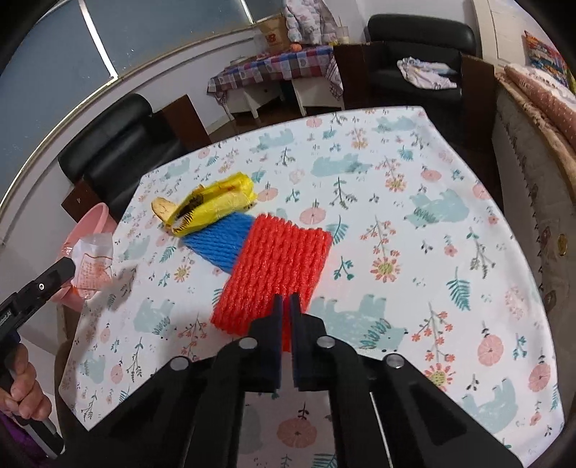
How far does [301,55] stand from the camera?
40.89 inches

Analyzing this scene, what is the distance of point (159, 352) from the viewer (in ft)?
0.488

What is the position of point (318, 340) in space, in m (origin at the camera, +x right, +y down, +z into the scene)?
(0.012, 0.037, 0.079)

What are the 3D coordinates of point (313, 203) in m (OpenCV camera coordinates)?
(0.024, -0.038, 0.201)

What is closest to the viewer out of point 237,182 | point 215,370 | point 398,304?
point 215,370

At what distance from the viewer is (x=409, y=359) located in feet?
0.335

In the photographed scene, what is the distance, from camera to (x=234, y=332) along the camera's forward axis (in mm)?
131

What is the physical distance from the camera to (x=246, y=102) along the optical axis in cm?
168.2

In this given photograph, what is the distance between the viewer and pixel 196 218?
0.628ft

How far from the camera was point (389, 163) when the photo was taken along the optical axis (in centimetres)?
20.6

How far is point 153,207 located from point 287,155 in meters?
0.173

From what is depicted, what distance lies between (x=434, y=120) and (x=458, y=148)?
0.688ft

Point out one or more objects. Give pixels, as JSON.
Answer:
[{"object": "red net", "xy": [277, 266]}]

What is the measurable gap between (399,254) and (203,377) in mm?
143

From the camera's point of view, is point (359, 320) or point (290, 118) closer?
point (359, 320)

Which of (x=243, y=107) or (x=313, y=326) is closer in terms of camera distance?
(x=313, y=326)

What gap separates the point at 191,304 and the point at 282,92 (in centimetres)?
231.8

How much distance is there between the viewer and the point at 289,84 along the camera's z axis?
1.758 metres
